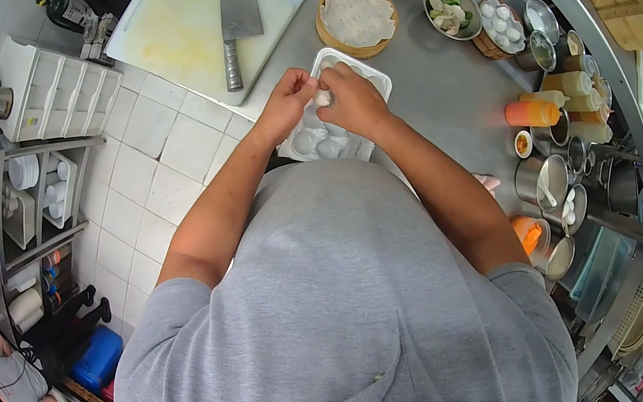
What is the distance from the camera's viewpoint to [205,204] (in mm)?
392

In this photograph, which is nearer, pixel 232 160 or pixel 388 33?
pixel 232 160

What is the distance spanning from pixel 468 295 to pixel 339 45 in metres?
0.478

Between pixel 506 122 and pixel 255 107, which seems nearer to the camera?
pixel 255 107

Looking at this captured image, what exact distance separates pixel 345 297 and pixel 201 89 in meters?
0.480

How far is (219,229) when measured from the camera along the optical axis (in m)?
0.391

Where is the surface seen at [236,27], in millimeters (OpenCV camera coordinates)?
(-169, -352, 464)

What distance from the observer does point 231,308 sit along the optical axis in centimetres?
21.1

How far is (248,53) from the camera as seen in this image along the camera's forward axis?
481 millimetres

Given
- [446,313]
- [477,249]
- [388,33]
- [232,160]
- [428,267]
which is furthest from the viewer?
[388,33]

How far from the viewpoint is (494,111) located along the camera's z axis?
2.031 ft

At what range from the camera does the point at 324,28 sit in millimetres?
474

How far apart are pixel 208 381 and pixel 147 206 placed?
1603 millimetres

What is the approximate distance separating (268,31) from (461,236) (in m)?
0.515

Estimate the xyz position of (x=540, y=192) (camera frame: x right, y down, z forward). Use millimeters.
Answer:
(645, -18, 630)

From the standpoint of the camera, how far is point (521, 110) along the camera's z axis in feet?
1.976

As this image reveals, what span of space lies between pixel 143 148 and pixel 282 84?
1.322 metres

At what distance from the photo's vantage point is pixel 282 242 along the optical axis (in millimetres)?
284

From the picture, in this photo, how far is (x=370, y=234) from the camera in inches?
11.20

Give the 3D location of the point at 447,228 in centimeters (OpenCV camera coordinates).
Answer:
(19.1, 4.2, 38.9)

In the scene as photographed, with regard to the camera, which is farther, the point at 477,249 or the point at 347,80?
the point at 347,80

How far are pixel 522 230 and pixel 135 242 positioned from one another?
193.4 centimetres

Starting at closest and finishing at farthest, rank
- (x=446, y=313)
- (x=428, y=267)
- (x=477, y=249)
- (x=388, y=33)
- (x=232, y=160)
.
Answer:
1. (x=446, y=313)
2. (x=428, y=267)
3. (x=477, y=249)
4. (x=232, y=160)
5. (x=388, y=33)
